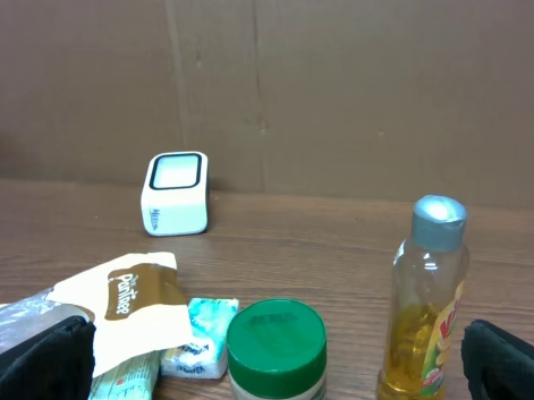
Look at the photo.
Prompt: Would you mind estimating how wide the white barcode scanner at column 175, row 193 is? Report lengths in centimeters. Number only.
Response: 9.1

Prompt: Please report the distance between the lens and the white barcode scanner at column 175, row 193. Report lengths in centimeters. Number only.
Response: 51.0

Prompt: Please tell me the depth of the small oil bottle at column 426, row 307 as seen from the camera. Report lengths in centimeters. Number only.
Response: 22.9

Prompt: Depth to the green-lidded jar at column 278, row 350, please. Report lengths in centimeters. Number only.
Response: 22.1

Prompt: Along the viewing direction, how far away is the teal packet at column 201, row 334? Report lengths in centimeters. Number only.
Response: 31.8

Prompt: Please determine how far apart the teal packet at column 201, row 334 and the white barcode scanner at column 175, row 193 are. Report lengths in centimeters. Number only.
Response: 24.5

